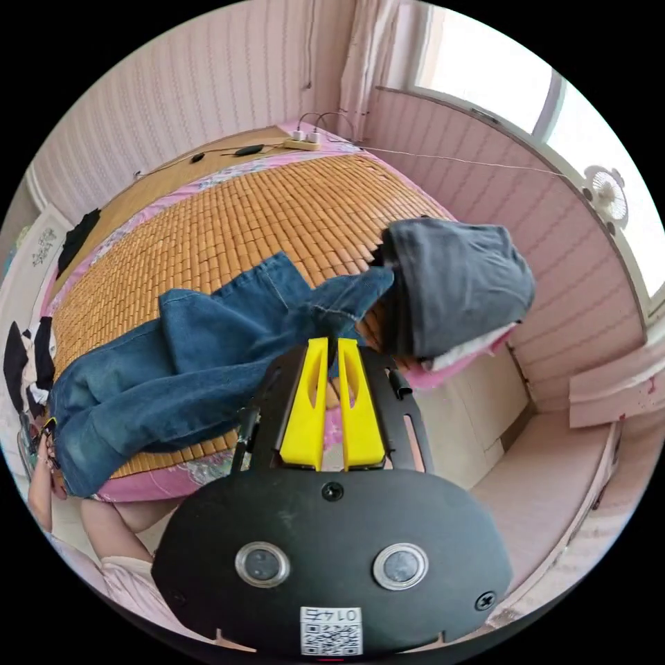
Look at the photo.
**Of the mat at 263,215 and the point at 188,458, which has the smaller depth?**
The point at 188,458.

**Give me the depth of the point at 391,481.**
About 0.045 m.

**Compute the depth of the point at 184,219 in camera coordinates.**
About 0.430 m.

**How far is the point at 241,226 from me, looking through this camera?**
About 0.406 m.

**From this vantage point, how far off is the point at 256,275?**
About 0.332 m.

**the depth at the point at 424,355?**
About 0.258 m.

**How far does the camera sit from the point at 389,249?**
About 0.284 m.

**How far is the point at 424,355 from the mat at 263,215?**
About 0.492 m.

